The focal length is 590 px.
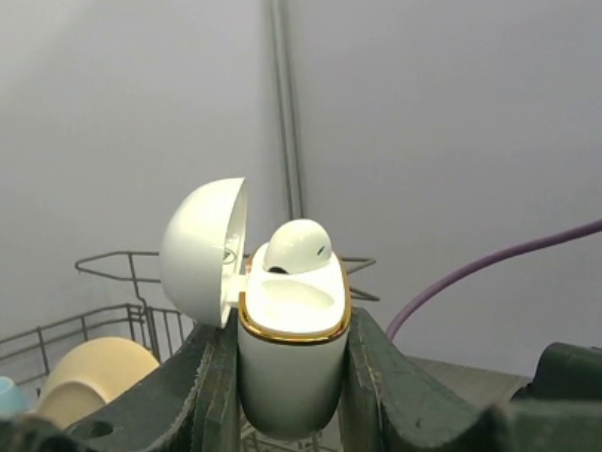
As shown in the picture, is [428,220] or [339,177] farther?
[339,177]

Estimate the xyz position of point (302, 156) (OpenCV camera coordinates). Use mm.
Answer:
(3, -124, 1059)

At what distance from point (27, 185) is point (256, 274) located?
68.8 cm

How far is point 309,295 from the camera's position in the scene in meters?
0.121

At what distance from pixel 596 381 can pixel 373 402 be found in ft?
0.589

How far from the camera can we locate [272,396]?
0.114 m

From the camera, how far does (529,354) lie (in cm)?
82.9

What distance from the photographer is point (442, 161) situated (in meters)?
0.884

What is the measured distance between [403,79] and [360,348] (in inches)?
33.45

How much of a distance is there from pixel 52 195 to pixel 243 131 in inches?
13.87

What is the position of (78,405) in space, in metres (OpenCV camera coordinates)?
(-0.162, 0.131, 0.420)

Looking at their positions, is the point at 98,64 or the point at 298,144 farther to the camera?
the point at 298,144

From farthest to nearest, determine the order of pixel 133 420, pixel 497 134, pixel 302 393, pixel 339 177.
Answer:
pixel 339 177 → pixel 497 134 → pixel 302 393 → pixel 133 420

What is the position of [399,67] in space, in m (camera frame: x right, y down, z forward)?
(0.152, -0.244, 0.909)

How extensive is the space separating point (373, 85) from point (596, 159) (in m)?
0.357

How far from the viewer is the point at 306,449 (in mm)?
667

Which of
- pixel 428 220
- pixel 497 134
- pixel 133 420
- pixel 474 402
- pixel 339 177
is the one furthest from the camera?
pixel 339 177

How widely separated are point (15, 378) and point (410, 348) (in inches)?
23.22

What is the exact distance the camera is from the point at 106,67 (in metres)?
0.805

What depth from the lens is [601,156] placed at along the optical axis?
740 millimetres

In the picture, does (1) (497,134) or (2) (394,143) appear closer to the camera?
(1) (497,134)

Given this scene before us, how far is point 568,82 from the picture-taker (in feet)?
2.474

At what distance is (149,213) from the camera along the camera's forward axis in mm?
860
